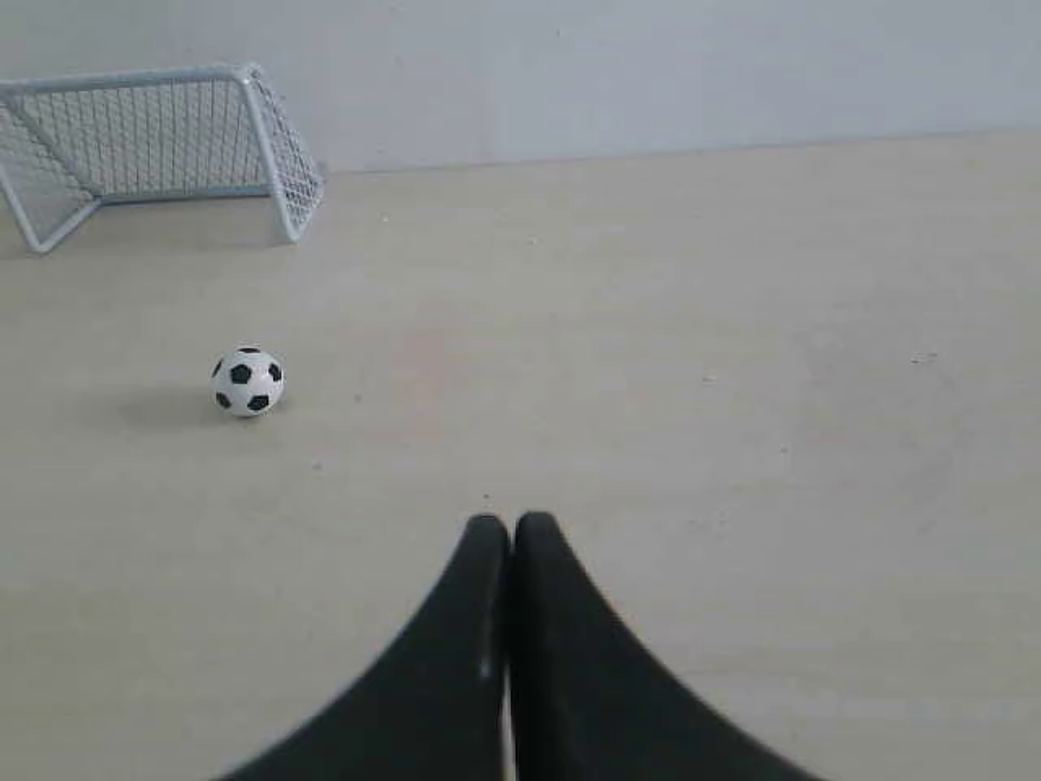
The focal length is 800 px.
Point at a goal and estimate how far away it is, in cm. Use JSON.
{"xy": [165, 134], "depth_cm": 62.3}
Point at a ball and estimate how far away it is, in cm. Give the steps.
Location: (249, 383)
Endpoints: (248, 347), (248, 417)
Size in pixels = 417 − 347 = 70 px
True size ≈ 3.6 cm
Depth = focal length × true size ÷ size in pixels = 800 × 3.6 ÷ 70 = 41.1 cm
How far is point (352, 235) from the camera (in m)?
0.578
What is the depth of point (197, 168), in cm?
64.1
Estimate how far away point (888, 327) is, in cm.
43.7
